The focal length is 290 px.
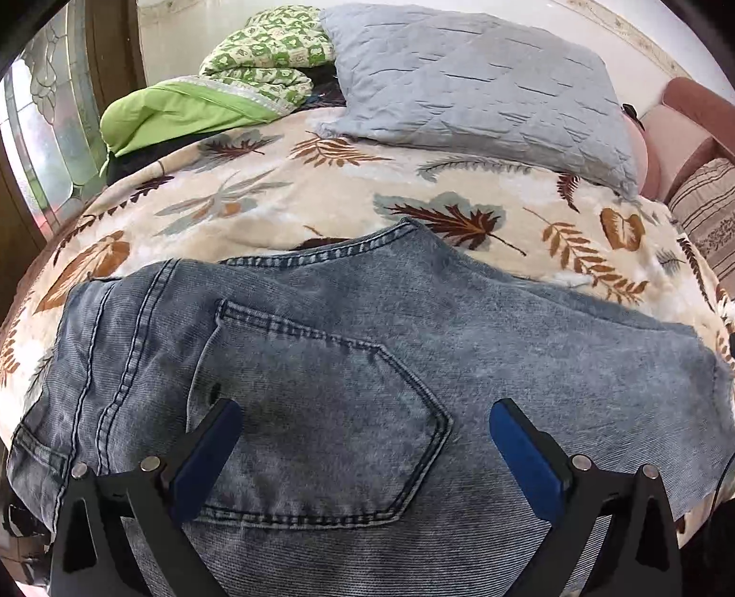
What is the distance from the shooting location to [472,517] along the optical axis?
10.0 centimetres

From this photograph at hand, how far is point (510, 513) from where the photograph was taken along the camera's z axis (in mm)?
100

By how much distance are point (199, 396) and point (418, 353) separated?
0.119 metres

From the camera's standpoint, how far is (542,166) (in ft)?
1.392

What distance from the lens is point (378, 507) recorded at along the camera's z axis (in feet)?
0.340

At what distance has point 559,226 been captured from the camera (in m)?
0.301

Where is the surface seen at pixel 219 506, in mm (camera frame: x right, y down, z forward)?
(-62, 86, 86)

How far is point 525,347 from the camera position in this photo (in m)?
0.169

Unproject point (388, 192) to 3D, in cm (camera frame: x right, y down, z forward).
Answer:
(2.3, -11.9, 31.1)

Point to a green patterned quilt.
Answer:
[266,53]

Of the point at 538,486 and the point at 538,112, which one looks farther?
the point at 538,112

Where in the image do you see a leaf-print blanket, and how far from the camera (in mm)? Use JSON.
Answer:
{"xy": [280, 199], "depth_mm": 289}

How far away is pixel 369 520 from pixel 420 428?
2.09 inches

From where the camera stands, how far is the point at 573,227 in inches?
12.11

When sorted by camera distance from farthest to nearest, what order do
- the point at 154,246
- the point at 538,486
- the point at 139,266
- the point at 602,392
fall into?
the point at 154,246 → the point at 139,266 → the point at 602,392 → the point at 538,486

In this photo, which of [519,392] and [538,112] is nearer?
[519,392]

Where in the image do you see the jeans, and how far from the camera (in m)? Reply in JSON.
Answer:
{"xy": [317, 351], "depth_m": 0.153}

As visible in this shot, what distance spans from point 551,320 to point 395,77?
1.424 feet

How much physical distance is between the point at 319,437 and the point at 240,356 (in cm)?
5.6

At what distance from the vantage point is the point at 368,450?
0.122 metres

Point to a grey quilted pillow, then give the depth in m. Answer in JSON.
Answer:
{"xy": [479, 81], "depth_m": 0.370}
